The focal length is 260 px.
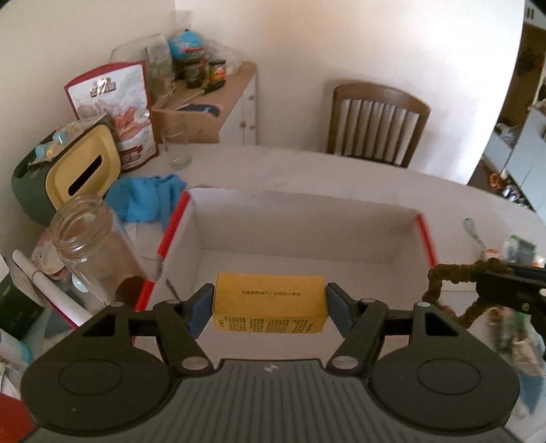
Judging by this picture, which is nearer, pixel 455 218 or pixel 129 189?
pixel 129 189

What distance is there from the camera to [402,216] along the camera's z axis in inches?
10.54

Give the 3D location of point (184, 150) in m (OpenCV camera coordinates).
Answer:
(-0.166, -0.149, 0.458)

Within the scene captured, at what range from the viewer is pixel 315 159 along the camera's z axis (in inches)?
19.80

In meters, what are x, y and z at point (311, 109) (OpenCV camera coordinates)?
(0.178, -0.523, 1.040)

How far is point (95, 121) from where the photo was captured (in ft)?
1.05

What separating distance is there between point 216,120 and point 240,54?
0.59m

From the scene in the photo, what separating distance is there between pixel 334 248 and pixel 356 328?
24.8 cm

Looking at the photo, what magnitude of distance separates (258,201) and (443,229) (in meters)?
0.35

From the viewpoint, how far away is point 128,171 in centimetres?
46.4

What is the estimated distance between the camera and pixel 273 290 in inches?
5.57

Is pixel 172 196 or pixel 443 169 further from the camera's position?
pixel 443 169

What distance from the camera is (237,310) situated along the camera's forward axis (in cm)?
13.3

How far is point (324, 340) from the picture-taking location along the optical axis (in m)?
0.27

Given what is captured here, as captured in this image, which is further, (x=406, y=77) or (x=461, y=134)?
(x=461, y=134)

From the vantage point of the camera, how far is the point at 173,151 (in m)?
0.44

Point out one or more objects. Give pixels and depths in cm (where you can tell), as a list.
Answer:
- glass jar (85, 245)
- yellow carton (269, 304): 13.7 cm
- brown braided cord (437, 283)
- open red-and-white box (427, 235): 24.1 cm
- table (307, 170): 47.7 cm

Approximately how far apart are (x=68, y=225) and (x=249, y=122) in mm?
873
